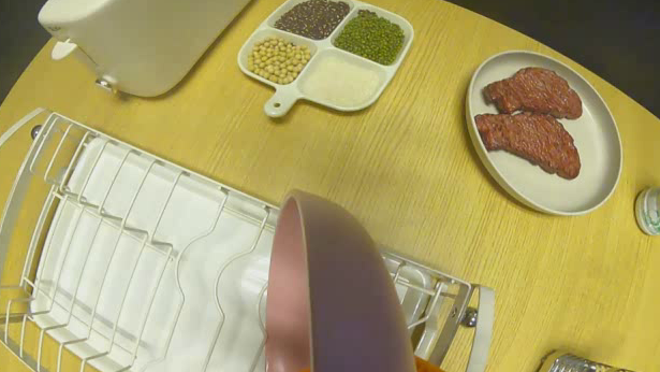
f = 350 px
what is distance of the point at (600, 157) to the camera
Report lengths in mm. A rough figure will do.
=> 312 millimeters.
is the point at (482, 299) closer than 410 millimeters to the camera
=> Yep.
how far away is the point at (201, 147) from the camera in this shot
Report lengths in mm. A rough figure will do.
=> 322 millimeters.
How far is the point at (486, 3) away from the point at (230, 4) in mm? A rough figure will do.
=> 316 millimeters.
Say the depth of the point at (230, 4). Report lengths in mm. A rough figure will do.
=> 331 millimeters.
